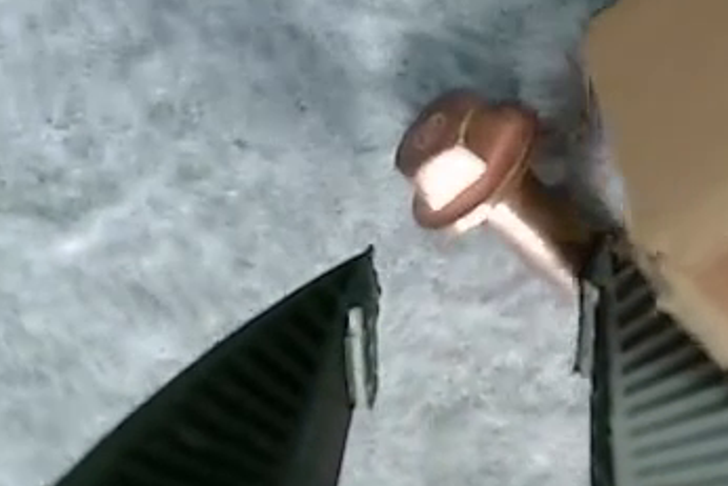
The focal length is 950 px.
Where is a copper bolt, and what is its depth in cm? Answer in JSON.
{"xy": [466, 152], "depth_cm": 13.0}
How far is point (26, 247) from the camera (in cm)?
14.8
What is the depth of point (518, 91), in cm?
13.7
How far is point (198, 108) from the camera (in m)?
0.138
